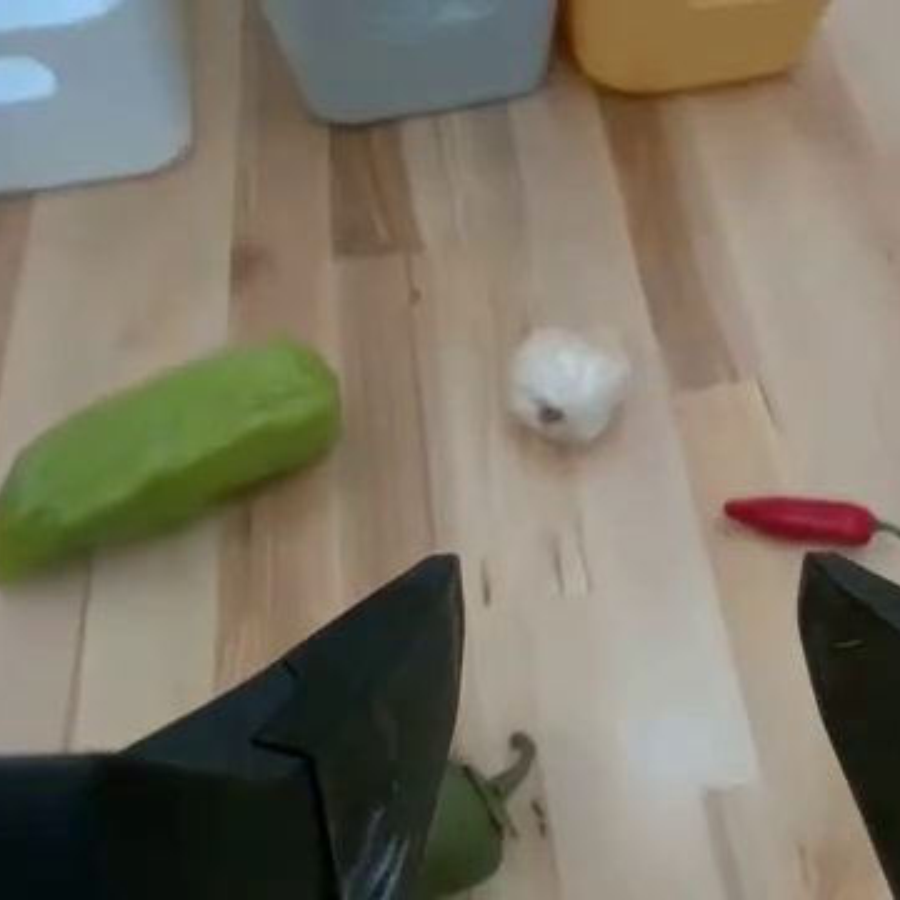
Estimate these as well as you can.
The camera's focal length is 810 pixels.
Input: With x increasing to the right across the image, is the x-coordinate of the garlic bulb greater than that of the green cucumber? Format: JSON
Output: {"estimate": "yes"}
Input: If the garlic bulb slid into the red chili near (811, 521), which way would the red chili near (811, 521) get knocked from the camera's view, right or left? Format: JSON
Output: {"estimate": "right"}
Input: The arm must reach the red chili near (811, 521), starting from the green chili near (466, 818); which direction across the image is that, left or right? Format: JSON
Output: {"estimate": "right"}
Input: From the camera's view, the green chili near (466, 818) is on which side of the green cucumber: right or left? Format: JSON
Output: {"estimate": "right"}
Input: Trimming the image from the top edge downward, which of the red chili near (811, 521) or the garlic bulb stays visible longer? Format: JSON
Output: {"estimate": "the red chili"}
